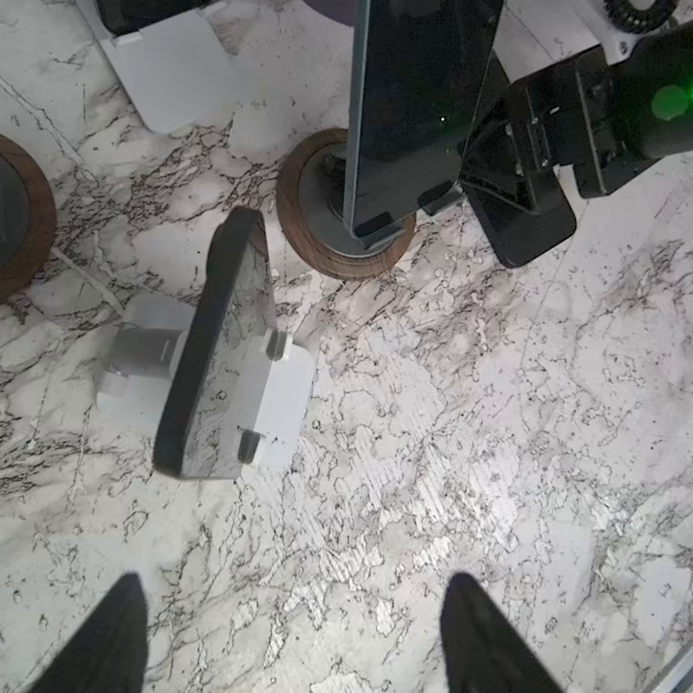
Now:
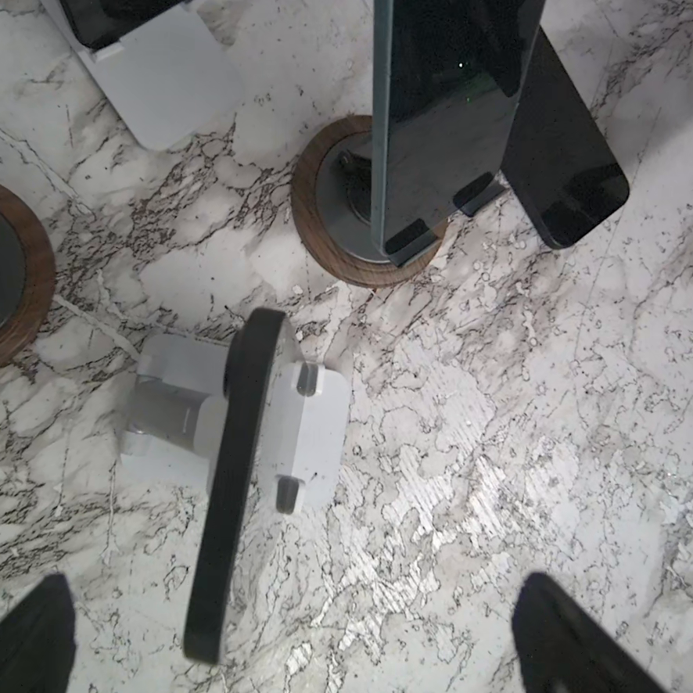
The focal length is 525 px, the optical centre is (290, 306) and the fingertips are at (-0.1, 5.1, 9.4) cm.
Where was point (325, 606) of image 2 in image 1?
[274, 567]
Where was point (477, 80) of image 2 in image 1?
[440, 87]
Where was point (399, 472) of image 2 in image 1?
[353, 449]
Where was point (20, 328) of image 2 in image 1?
[18, 271]
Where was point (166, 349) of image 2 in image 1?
[150, 306]
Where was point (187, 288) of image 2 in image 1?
[174, 257]
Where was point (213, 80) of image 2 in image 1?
[216, 79]
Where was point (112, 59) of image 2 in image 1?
[131, 46]
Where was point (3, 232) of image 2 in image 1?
[14, 182]
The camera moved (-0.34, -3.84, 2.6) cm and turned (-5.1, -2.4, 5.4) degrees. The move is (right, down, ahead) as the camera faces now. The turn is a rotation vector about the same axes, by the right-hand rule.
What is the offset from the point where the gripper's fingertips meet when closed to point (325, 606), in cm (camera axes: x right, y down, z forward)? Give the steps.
Same point in image 1: (274, 567)
Lens distortion: small
Without the rotation = (274, 567) rotated by (5.1, 2.4, -5.4) degrees = (318, 511)
Disparity in y = 511 - 606 = -95 px
Pixels from centre = 511 - 306 = 205 px
Depth = (focal length × move down - pixels from centre × move ahead) / disparity = (525 × (-3.84) - 205 × 2.6) / (-95) = (-2016 - 533) / (-95) = -2549 / (-95) = 26.8 cm
Right of the camera ≈ 1.7 cm
Down from the camera ≈ 14.3 cm
Offset = (right, down, depth) - fingertips = (1.7, 14.3, 26.8) - (-0.1, 5.1, 9.4) = (1.8, 9.2, 17.4) cm
Between the fingers? no
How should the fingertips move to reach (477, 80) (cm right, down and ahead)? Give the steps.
Same point in image 1: (440, 87)
Lens distortion: small
Without the rotation = (440, 87) rotated by (5.1, 2.4, -5.4) degrees = (446, 11)
Disparity in y = 11 - 80 = -69 px
Pixels from centre = 11 - 306 = -295 px
Depth = (focal length × move down - pixels from centre × move ahead) / disparity = (525 × (-3.84) - (-295) × 2.6) / (-69) = (-2016 - (-767)) / (-69) = -1249 / (-69) = 18.1 cm
Right of the camera ≈ 6.4 cm
Down from the camera ≈ -7.3 cm
Offset = (right, down, depth) - fingertips = (6.4, -7.3, 18.1) - (-0.1, 5.1, 9.4) = (6.5, -12.4, 8.7) cm
Between the fingers? no
